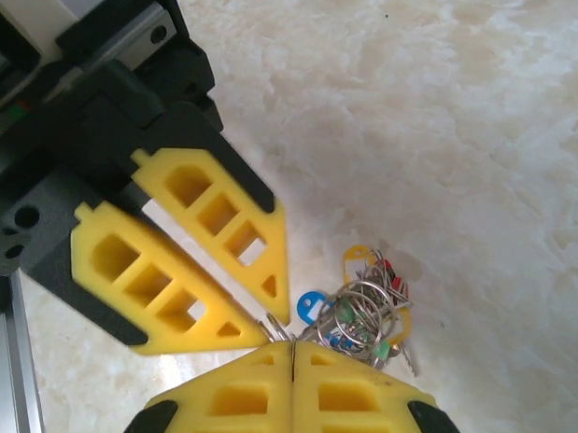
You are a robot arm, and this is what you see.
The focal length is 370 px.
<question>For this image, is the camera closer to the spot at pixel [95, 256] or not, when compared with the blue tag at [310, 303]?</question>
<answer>Yes</answer>
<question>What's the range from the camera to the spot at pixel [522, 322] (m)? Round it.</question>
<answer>0.22 m</answer>
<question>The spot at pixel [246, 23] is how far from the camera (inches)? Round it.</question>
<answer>17 in</answer>
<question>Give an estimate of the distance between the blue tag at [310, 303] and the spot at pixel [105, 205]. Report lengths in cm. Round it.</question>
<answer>19 cm</answer>
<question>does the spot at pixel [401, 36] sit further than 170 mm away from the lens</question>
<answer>Yes</answer>
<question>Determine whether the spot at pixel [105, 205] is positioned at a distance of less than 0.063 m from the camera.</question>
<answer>No</answer>
